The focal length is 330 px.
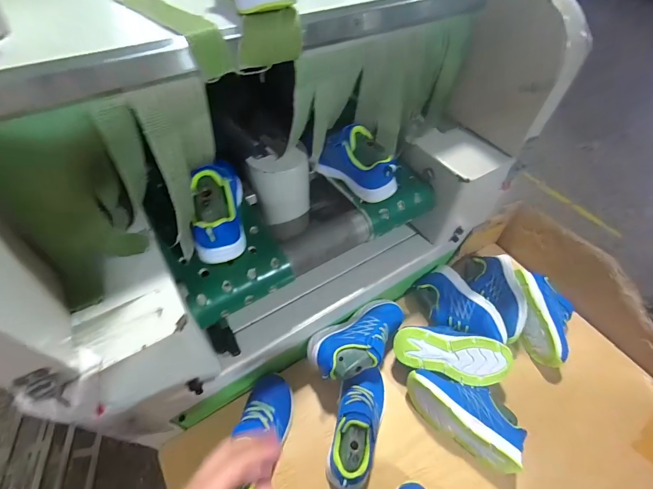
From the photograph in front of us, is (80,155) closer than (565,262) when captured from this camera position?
Yes

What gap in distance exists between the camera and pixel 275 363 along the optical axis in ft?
1.956

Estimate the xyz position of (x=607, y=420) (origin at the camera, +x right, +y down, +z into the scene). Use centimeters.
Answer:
(48.3, 30.4, 56.4)

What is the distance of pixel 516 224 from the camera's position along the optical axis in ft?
2.430

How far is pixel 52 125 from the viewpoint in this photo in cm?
27.5

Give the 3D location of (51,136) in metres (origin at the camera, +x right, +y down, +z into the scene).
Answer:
(-0.233, -0.092, 0.276)

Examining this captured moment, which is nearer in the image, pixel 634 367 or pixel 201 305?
pixel 201 305

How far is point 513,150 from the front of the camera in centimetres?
51.7

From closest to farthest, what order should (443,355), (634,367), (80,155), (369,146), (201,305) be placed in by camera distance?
1. (80,155)
2. (201,305)
3. (369,146)
4. (443,355)
5. (634,367)

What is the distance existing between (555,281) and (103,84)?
0.834 metres

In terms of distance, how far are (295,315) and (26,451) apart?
0.992 meters

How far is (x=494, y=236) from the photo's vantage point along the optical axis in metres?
0.787

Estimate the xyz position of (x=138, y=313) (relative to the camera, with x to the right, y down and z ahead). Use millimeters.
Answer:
(-200, 74, 347)

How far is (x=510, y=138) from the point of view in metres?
0.513

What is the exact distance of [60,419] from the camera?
0.299 meters

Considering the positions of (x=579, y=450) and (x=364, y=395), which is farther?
(x=579, y=450)

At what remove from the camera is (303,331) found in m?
0.534

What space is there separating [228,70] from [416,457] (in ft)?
1.967

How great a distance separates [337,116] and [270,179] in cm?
14.8

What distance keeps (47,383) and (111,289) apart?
0.108 meters

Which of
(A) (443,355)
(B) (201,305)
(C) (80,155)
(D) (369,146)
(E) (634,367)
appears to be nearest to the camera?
(C) (80,155)

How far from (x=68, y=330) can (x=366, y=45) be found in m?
0.468

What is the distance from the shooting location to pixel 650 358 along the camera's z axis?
1.973ft
